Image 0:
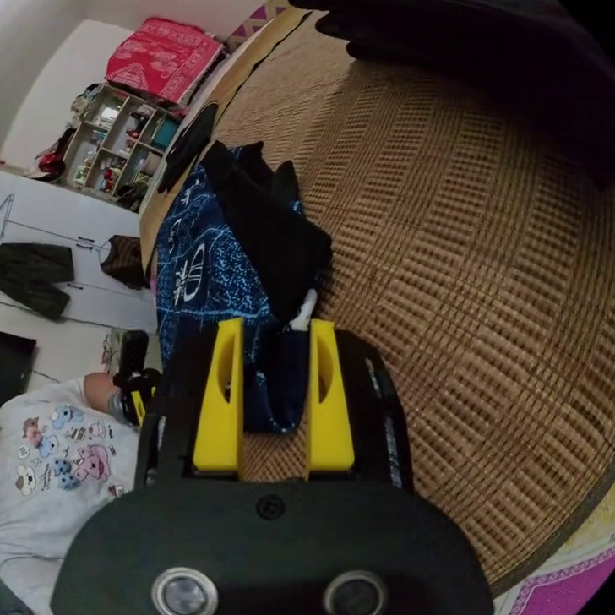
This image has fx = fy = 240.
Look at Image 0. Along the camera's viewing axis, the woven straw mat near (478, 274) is 5.0 in out.
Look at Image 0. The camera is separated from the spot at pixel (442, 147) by 5.9 in.
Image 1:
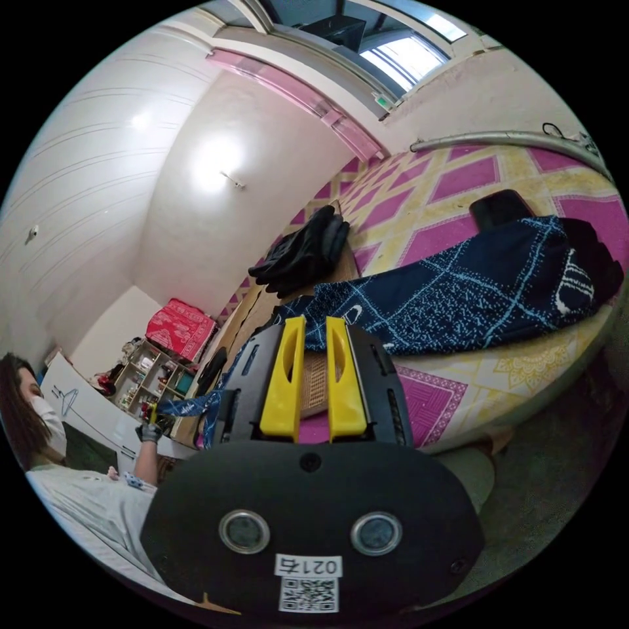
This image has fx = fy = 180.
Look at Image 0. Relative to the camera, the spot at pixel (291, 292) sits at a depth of 7.7 in.
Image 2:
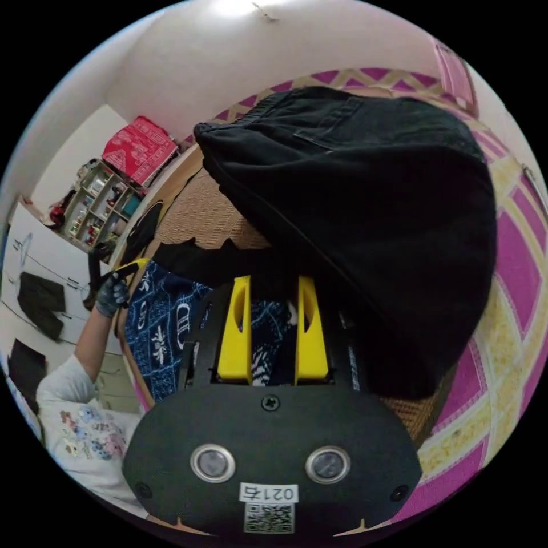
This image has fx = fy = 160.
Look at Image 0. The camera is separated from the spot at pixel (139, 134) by 71.0 in.
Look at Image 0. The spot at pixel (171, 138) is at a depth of 80.3 in.
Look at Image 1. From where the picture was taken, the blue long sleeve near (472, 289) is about 6.6 in away.
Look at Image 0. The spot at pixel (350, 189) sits 8.0 in from the camera.
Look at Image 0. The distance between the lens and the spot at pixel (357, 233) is 7.5 in.
